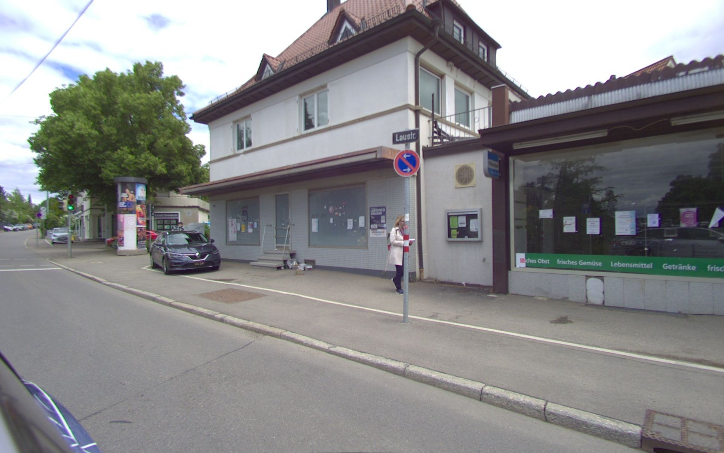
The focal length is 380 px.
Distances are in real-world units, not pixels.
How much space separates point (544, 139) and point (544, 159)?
1.45 meters

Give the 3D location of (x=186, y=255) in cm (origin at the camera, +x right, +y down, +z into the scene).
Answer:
(-569, 100, 1257)

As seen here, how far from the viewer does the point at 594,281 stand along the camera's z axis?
7.14m

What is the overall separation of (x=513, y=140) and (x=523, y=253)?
2.31 m

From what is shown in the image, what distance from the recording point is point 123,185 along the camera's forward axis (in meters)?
20.3

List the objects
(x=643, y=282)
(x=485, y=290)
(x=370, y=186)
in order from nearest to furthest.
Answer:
(x=643, y=282), (x=485, y=290), (x=370, y=186)

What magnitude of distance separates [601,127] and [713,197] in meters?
10.4

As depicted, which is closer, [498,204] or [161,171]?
[498,204]

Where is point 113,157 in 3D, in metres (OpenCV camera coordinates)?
(-13.79, -3.74, 21.33)

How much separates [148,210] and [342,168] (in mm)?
17123

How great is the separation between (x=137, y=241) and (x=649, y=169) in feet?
74.3

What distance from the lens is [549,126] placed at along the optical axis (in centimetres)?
645

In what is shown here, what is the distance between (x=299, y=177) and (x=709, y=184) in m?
13.8

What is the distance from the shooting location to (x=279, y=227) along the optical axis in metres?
14.1

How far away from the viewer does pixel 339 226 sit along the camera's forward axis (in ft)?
38.0

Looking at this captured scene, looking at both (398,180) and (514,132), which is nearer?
(514,132)

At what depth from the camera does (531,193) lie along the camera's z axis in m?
9.69

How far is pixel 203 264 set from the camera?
12.8 m

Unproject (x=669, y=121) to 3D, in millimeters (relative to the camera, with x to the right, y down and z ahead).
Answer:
(5076, -1637, 6103)

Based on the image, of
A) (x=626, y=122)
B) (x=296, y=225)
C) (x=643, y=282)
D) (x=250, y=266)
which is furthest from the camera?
(x=250, y=266)

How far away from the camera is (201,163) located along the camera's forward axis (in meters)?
25.5

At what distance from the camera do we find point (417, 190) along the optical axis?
1012cm

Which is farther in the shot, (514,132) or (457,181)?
(457,181)
